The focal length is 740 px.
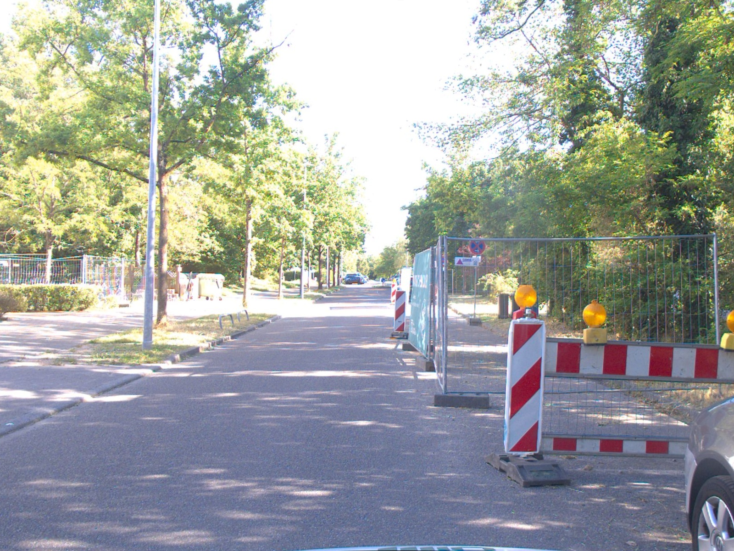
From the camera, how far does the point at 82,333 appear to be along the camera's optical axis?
18.9m

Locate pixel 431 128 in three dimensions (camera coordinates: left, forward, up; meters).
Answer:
(-2.09, 23.82, 4.51)

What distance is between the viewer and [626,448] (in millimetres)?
6146

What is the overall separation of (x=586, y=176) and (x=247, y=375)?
8.12 meters

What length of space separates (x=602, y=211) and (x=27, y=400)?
10909 millimetres

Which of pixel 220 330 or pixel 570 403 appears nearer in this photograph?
pixel 570 403

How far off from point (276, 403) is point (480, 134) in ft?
50.2

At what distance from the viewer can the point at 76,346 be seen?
15627 millimetres

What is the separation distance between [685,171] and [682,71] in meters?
7.65

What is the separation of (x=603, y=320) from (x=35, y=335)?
13.8 m

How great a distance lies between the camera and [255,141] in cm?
3182

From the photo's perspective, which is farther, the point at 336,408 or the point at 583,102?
the point at 583,102

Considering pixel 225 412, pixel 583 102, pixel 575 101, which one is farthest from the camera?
pixel 583 102

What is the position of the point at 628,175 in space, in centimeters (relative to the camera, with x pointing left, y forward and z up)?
(-479, 1337, 174)

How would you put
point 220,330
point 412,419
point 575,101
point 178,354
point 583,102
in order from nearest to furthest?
point 412,419 < point 178,354 < point 575,101 < point 583,102 < point 220,330

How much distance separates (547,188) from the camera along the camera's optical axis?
17.1 m

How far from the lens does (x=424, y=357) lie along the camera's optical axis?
510 inches

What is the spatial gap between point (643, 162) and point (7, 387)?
11021 millimetres

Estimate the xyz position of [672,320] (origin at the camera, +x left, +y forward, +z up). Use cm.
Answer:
(-592, 1415, -82)

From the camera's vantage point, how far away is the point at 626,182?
1339cm

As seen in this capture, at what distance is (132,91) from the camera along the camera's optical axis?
55.7 feet

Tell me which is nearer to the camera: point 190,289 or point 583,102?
point 583,102

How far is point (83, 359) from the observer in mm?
13542
